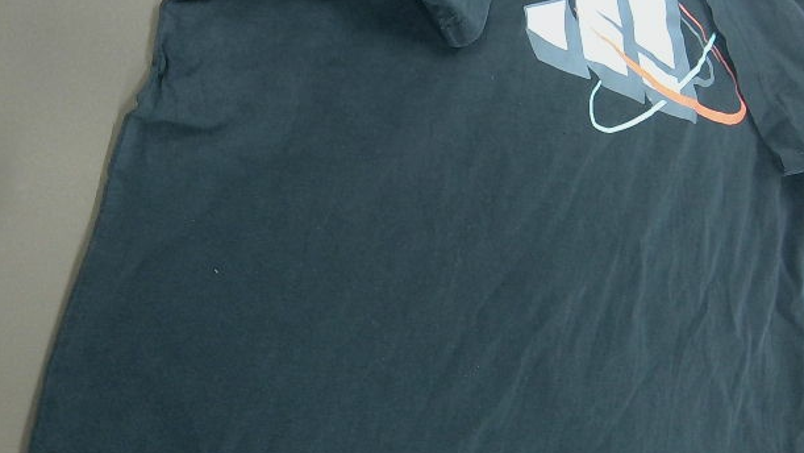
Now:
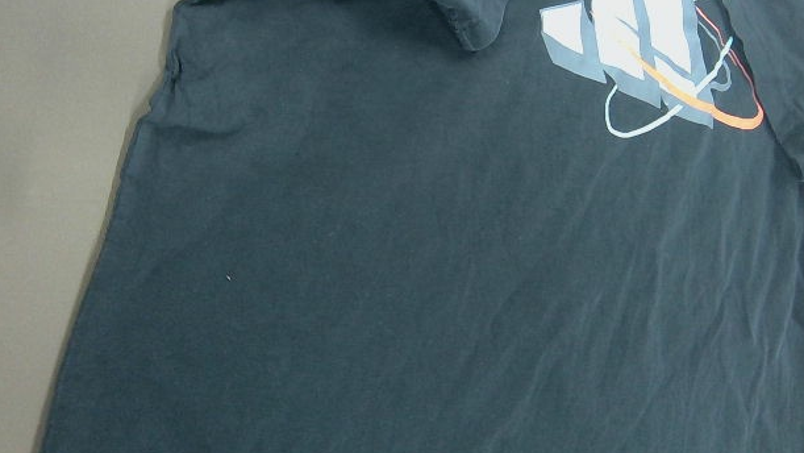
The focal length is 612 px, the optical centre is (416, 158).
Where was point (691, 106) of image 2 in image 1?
[675, 101]
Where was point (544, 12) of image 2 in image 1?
[528, 9]
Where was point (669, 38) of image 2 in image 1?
[652, 35]
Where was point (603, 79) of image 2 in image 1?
[587, 75]
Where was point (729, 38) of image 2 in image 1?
[712, 35]
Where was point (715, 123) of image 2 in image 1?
[698, 118]
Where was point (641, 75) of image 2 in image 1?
[625, 71]
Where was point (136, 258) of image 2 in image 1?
[124, 252]
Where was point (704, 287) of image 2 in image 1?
[688, 280]
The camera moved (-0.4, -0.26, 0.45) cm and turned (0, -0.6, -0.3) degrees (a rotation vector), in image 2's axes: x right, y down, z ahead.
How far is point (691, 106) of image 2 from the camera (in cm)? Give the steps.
Match in image 1: (675, 101)
Lens distortion: small
Without the rotation = (675, 101) rotated by (0, 0.6, 0.3) degrees = (683, 102)
Shift in x = 683 − 691 = -8 px, too small to triangulate
Depth by eye ≈ 42.3 cm
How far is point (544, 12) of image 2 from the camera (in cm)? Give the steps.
Match in image 1: (528, 9)
Lens distortion: small
Without the rotation = (528, 9) rotated by (0, 0.6, 0.3) degrees = (535, 9)
Shift in x = 535 − 544 = -9 px, too small to triangulate
Depth by eye ≈ 36.8 cm
